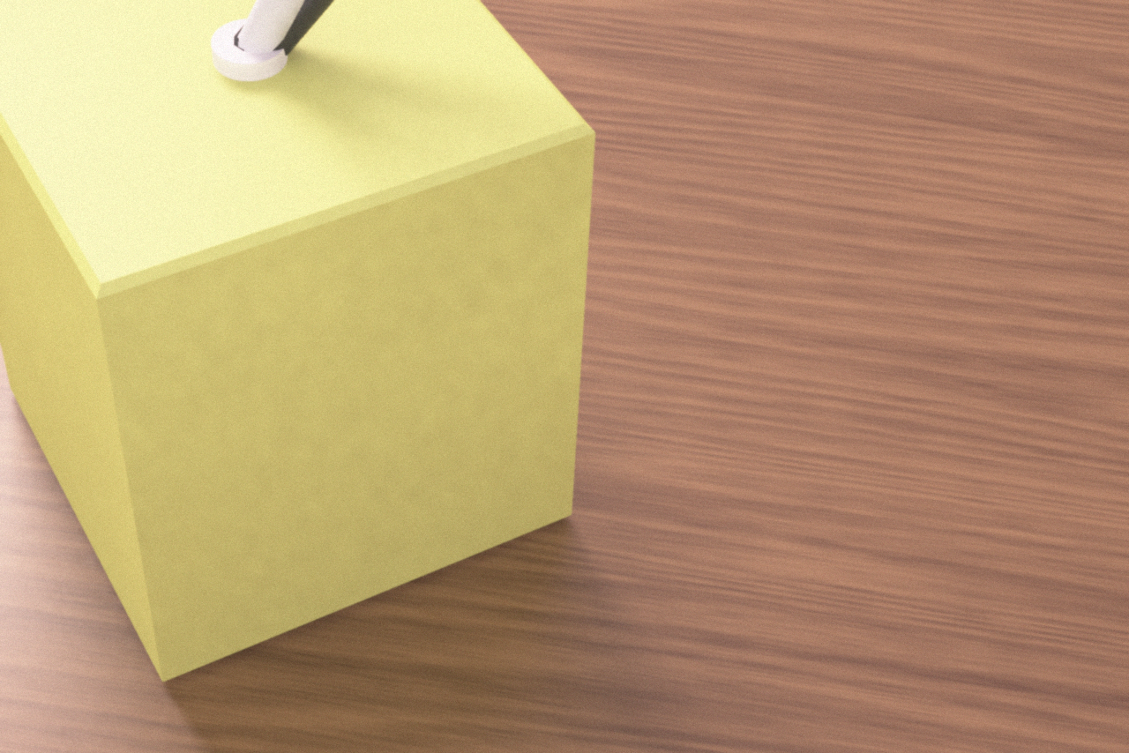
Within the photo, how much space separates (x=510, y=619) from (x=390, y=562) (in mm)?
35

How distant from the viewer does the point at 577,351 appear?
52.8 centimetres

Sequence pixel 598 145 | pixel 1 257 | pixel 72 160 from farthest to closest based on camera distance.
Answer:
pixel 598 145
pixel 1 257
pixel 72 160

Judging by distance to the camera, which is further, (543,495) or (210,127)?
(543,495)

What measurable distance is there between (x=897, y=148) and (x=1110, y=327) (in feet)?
0.328

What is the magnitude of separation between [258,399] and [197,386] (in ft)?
0.059

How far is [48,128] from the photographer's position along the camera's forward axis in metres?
0.468

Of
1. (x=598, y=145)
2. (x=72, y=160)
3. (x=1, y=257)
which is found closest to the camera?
(x=72, y=160)

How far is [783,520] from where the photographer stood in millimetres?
579

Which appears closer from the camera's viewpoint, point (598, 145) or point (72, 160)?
point (72, 160)

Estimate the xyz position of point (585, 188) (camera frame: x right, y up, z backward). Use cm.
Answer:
(0.5, 4.4, -48.8)

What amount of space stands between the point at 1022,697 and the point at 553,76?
28.2cm

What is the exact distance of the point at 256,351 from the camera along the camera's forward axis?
46.8 centimetres

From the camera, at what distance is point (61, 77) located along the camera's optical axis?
1.577ft

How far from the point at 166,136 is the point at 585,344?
18.9 cm

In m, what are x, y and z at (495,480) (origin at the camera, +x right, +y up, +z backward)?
(-0.018, -0.027, -0.547)

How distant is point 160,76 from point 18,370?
0.413 feet

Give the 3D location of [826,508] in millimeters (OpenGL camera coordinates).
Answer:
(74, -37, -583)

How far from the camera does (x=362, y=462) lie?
513 millimetres

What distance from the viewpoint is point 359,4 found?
1.654ft

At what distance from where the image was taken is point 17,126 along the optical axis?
0.468 m

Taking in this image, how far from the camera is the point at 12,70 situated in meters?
0.482
